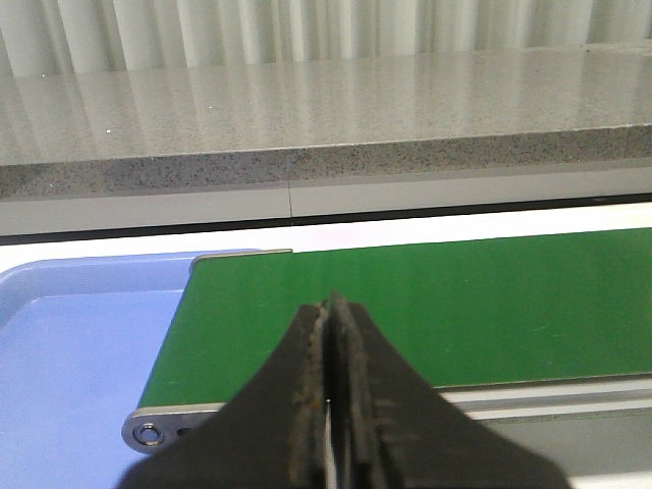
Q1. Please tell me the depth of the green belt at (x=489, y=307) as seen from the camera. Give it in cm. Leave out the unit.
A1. 31.0

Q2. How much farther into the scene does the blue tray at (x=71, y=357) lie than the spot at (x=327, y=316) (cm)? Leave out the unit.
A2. 28.1

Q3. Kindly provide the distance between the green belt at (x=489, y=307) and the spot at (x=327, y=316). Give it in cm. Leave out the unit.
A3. 22.2

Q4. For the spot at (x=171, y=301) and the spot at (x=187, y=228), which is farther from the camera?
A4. spot at (x=187, y=228)

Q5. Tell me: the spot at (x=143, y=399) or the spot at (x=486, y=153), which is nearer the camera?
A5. spot at (x=143, y=399)

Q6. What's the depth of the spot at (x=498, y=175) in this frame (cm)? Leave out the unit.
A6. 57.2

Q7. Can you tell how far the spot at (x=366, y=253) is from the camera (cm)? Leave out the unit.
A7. 37.8

